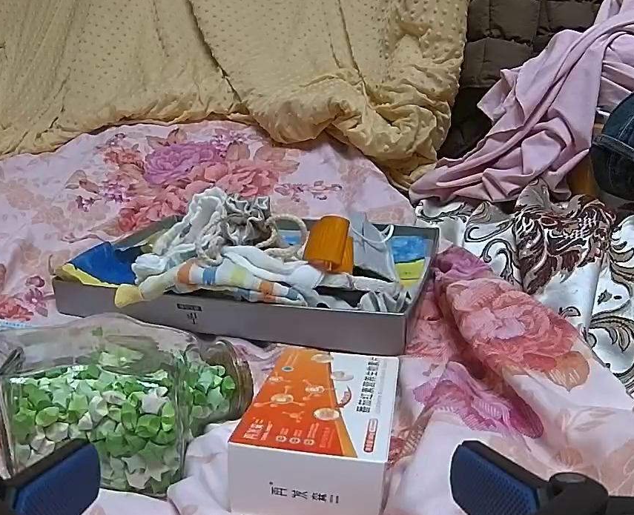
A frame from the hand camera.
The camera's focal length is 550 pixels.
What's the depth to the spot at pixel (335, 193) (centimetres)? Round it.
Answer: 84 centimetres
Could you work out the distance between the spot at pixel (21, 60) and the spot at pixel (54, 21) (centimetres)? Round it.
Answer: 12 centimetres
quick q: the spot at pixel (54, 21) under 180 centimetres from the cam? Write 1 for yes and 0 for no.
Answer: 1
